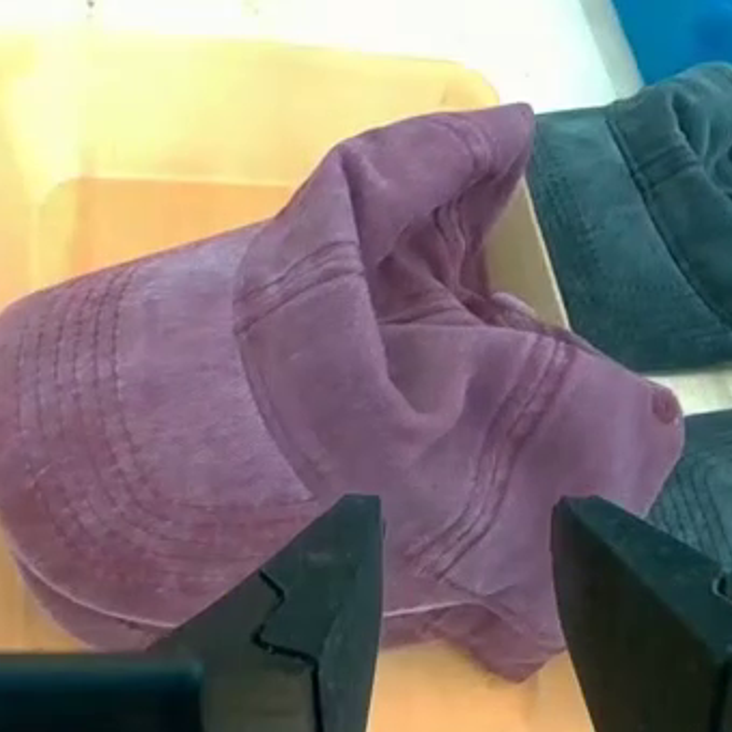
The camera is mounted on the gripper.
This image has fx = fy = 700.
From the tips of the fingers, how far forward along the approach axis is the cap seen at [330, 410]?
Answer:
73 mm
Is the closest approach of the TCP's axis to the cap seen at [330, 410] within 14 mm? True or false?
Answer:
false
